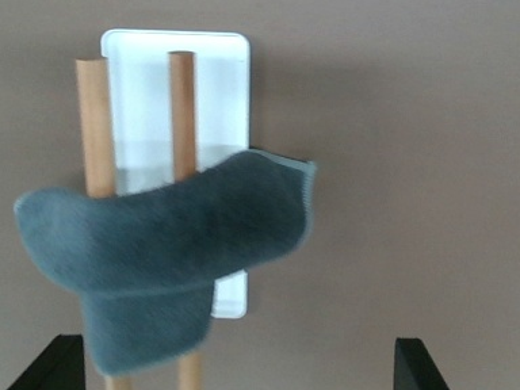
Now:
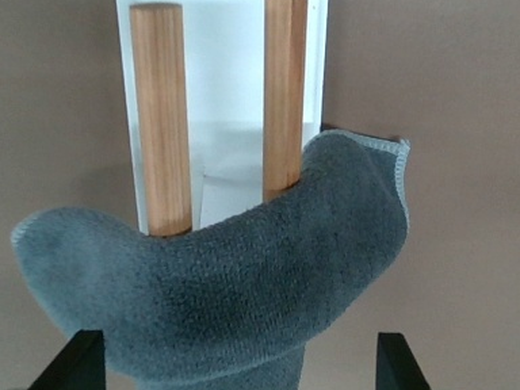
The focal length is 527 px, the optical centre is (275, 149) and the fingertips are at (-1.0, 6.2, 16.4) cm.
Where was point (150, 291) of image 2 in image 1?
[83, 230]
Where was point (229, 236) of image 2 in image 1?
[136, 200]
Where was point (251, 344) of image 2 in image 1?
[148, 275]
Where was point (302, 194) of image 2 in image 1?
[194, 181]
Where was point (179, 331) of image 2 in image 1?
[99, 258]
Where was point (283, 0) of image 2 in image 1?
[178, 56]
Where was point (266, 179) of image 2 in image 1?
[174, 172]
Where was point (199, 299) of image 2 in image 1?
[113, 239]
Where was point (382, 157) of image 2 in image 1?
[292, 173]
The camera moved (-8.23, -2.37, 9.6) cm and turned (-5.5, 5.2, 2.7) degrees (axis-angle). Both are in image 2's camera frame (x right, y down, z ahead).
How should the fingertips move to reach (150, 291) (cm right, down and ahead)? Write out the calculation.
In image 1: (83, 230)
Lens distortion: small
Without the rotation = (83, 230) rotated by (5.5, -5.2, -2.7) degrees = (32, 191)
Parallax in x = 32 - 150 = -118 px
Pixels from centre = 32 - 275 = -243 px
Depth = (focal length * move right - pixels from centre * move ahead) / parallax = (527 * (-8.23) - (-243) * 9.6) / (-118) = (-4337.21 - (-2332.8)) / (-118) = -2004.41 / (-118) = 17.0 cm
Right of the camera = (x - centre x) * depth / focal length = (150 - 275) * 17.0 / 527 = -4.0 cm
Down from the camera = (y - centre y) * depth / focal length = (291 - 149) * 17.0 / 527 = 4.6 cm
Offset = (right, down, depth) - fingertips = (-4.0, 4.6, 17.0) - (-1.0, 6.2, 16.4) = (-3.0, -1.6, 0.6) cm
Would the fingertips close on that exact spot? maybe
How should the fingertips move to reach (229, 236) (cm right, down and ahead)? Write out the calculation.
In image 1: (136, 200)
Lens distortion: small
Without the rotation = (136, 200) rotated by (5.5, -5.2, -2.7) degrees = (86, 158)
Parallax in x = 86 - 229 = -143 px
Pixels from centre = 86 - 275 = -189 px
Depth = (focal length * move right - pixels from centre * move ahead) / parallax = (527 * (-8.23) - (-189) * 9.6) / (-143) = (-4337.21 - (-1814.4)) / (-143) = -2522.81 / (-143) = 17.6 cm
Right of the camera = (x - centre x) * depth / focal length = (229 - 275) * 17.6 / 527 = -1.5 cm
Down from the camera = (y - centre y) * depth / focal length = (236 - 149) * 17.6 / 527 = 2.9 cm
Offset = (right, down, depth) - fingertips = (-1.5, 2.9, 17.6) - (-1.0, 6.2, 16.4) = (-0.5, -3.3, 1.2) cm
Would the fingertips close on that exact spot? no
